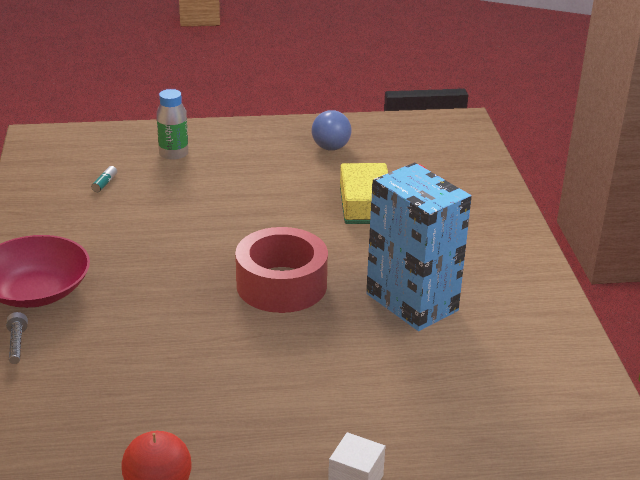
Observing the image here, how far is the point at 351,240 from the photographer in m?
1.39

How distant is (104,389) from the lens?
1.15 meters

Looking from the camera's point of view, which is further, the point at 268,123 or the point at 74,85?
the point at 74,85

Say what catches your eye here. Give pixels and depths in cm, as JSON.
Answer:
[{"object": "battery", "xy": [104, 179], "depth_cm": 148.4}, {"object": "ball", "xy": [331, 130], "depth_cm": 155.1}]

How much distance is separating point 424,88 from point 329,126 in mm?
2299

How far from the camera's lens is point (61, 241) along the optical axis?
1.32 meters

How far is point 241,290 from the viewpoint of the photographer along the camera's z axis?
1.28m

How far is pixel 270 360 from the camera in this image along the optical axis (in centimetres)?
119.4

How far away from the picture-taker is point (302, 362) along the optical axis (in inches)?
46.94

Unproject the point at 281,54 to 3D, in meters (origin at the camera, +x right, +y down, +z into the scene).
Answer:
(-0.141, -0.677, 4.007)

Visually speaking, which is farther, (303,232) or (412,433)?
(303,232)

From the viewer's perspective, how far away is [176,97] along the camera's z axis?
151.5 centimetres

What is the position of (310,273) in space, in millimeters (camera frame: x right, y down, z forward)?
(-11, 38, 1249)

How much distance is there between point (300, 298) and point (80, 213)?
1.160 ft

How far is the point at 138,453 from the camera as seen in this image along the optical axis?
3.266ft

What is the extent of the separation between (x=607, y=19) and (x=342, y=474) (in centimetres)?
191.0

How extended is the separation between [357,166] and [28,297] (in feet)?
1.54

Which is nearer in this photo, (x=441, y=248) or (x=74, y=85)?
(x=441, y=248)
